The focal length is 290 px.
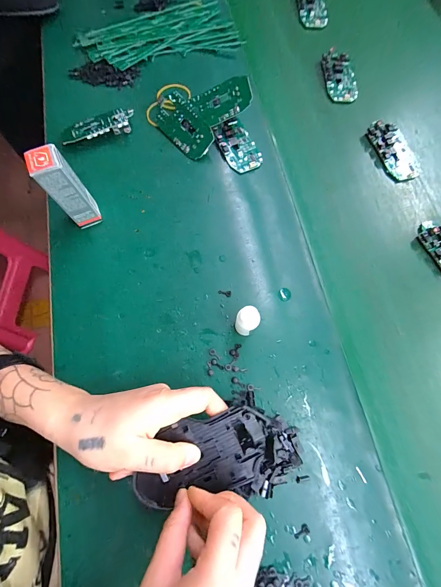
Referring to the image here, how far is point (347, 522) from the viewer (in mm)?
256

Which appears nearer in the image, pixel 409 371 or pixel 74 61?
pixel 409 371

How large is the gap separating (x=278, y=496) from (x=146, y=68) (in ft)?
1.852

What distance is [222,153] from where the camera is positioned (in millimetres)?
371

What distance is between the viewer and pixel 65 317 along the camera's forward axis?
30.0 cm

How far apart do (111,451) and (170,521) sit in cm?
6.7

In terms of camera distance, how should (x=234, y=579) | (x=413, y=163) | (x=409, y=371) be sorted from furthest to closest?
(x=413, y=163) > (x=409, y=371) > (x=234, y=579)

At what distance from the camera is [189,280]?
32.5 cm

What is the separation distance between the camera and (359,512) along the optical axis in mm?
258

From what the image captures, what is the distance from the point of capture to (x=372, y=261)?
347mm

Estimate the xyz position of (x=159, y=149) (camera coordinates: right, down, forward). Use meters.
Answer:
(-0.082, -0.193, 0.385)

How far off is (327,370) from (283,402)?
0.058m

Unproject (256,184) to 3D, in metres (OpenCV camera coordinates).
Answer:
(0.046, -0.139, 0.364)

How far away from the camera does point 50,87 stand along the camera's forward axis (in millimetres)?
421

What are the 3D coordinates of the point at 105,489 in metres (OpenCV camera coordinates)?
(-0.106, 0.181, 0.265)

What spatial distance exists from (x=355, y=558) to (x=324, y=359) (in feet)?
0.554

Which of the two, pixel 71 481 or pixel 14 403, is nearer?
pixel 14 403

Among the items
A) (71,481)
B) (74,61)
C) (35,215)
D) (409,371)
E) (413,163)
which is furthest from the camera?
(35,215)

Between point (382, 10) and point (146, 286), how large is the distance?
0.685 m

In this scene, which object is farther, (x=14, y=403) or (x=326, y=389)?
(x=326, y=389)

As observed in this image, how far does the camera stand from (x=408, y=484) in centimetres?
27.0

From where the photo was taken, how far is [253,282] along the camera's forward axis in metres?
0.322

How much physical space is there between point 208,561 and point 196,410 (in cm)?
9.2
